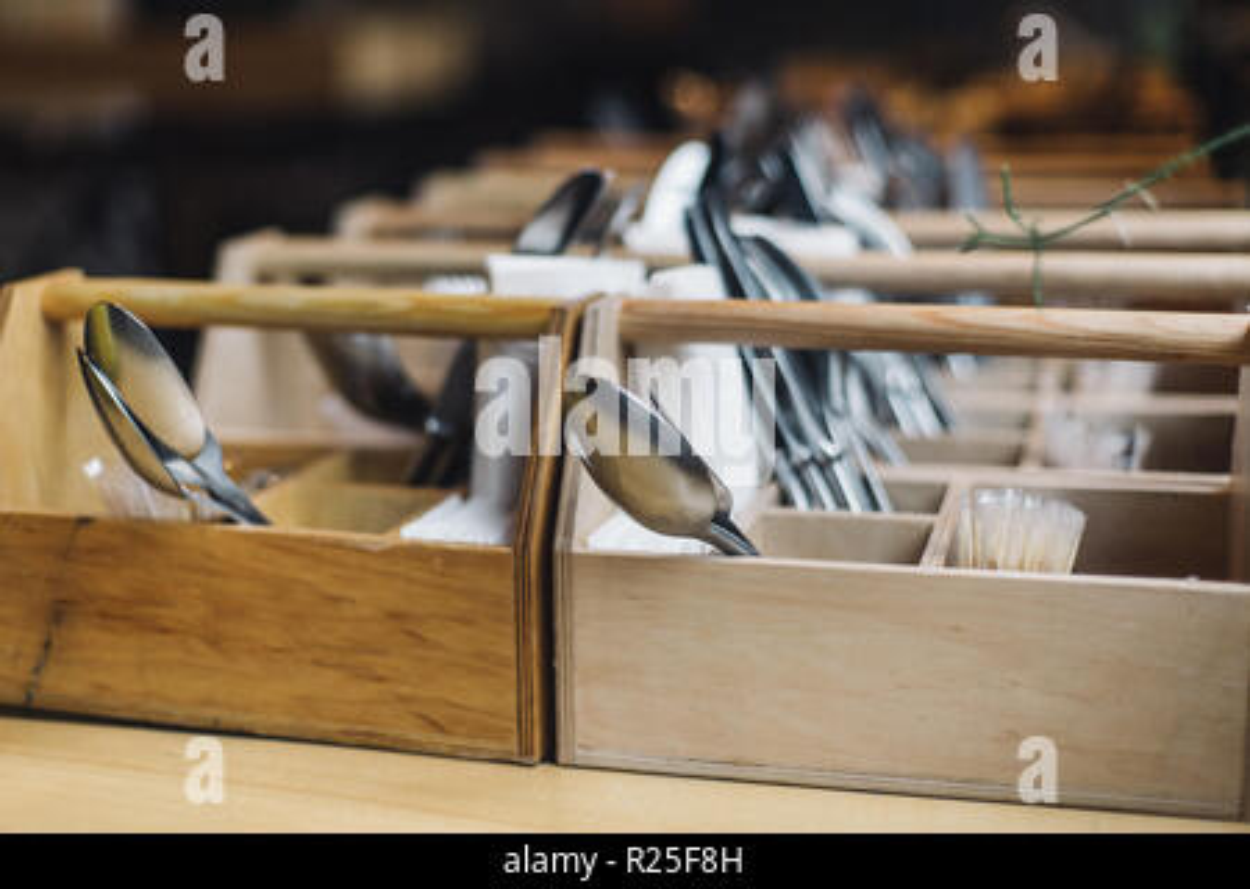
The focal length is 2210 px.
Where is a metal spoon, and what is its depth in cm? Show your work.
Pixel: (465, 362)
Edges: (418, 484), (584, 170)
Size in the image = sqrt((584 - 418)^2 + (484 - 170)^2) = 355 px
Actual size ≈ 14.0 cm
Distance from the camera = focal length * actual size / size in the image = 2210 * 14.0 / 355 = 87.2 cm
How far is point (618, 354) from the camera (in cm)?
76.7
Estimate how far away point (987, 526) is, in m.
0.755
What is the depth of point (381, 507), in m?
0.854
